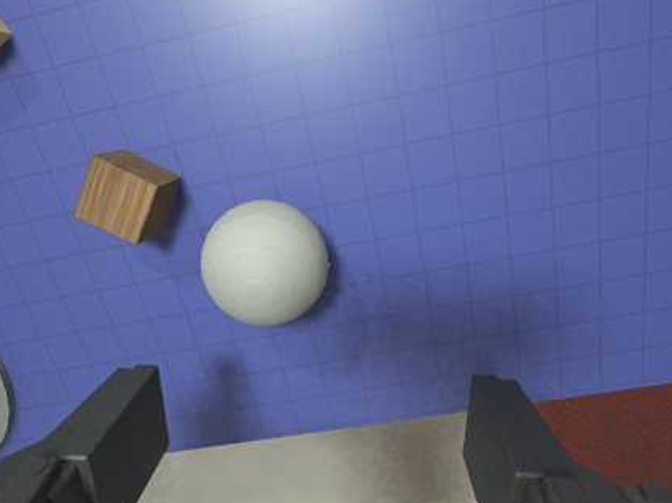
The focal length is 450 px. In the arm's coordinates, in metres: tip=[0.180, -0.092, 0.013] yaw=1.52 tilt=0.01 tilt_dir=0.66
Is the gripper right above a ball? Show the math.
Ball: pixel (265, 263)
Spot straight below the gripper: (326, 317)
Gap right in the image ≈ -0.015 m
Gap up in the image ≈ 0.035 m
Image right, in the arm's axes = (cos(yaw), sin(yaw)) = (cos(1.52), sin(1.52)) = (0.051, 0.999)
Image up, in the arm's axes = (-sin(yaw), cos(yaw)) = (-0.999, 0.051)
Move = gap right · image right + gap up · image up = -0.015 · (0.051, 0.999) + 0.035 · (-0.999, 0.051) = (-0.036, -0.013) m
Target = tip + move = (0.180, -0.092) + (-0.036, -0.013) = (0.144, -0.105) m
Length of the move = √((-0.036)² + (-0.013)²) = 0.038 m
Lined up (within 0.02 m)? 0.038 ≥ 0.02, so no
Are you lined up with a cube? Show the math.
Cube: pixel (126, 194)
Spot straight below the gripper: (326, 317)
Gap right in the image ≈ -0.060 m
Gap up in the image ≈ 0.050 m
Image right, in the arm's axes = (cos(yaw), sin(yaw)) = (cos(1.52), sin(1.52)) = (0.051, 0.999)
Image up, in the arm's axes = (-sin(yaw), cos(yaw)) = (-0.999, 0.051)
Move = gap right · image right + gap up · image up = -0.060 · (0.051, 0.999) + 0.050 · (-0.999, 0.051) = (-0.053, -0.057) m
Target = tip + move = (0.180, -0.092) + (-0.053, -0.057) = (0.127, -0.149) m
Length of the move = √((-0.053)² + (-0.057)²) = 0.078 m
Lined up (within 0.02 m)? 0.078 ≥ 0.02, so no
